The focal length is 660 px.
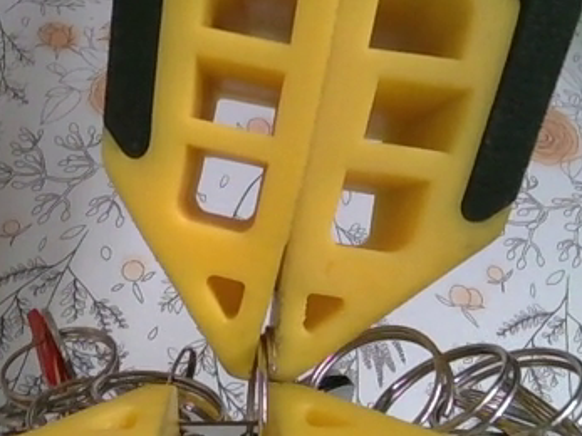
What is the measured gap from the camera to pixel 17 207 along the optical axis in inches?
10.48

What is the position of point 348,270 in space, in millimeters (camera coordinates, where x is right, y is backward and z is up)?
(7, -84, -7)

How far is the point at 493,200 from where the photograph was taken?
0.081 m

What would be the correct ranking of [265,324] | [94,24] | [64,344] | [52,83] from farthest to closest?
[94,24]
[52,83]
[64,344]
[265,324]

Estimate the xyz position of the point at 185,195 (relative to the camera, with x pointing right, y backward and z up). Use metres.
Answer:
(-0.014, -0.084, 0.003)

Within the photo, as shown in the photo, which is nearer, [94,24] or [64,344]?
[64,344]

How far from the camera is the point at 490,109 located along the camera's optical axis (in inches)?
3.03

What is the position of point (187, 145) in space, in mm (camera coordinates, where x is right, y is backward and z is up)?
(-13, -78, 9)

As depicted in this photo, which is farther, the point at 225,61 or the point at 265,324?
the point at 265,324

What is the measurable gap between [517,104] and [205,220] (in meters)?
0.039

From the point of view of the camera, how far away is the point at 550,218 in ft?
1.006

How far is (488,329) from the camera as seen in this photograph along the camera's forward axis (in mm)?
271

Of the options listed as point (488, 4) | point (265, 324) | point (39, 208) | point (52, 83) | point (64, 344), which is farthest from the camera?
point (52, 83)

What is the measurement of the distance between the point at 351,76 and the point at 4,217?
22.7 centimetres

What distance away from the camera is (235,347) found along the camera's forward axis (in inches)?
3.46

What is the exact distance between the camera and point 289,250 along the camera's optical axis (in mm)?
84

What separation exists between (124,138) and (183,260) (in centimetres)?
1.7

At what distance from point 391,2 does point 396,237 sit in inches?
1.15

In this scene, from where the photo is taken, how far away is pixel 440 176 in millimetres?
80

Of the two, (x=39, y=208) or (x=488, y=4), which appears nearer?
(x=488, y=4)

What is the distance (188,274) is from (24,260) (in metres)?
0.194

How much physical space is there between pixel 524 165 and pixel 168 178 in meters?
0.042

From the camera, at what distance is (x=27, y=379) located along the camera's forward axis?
0.230 metres
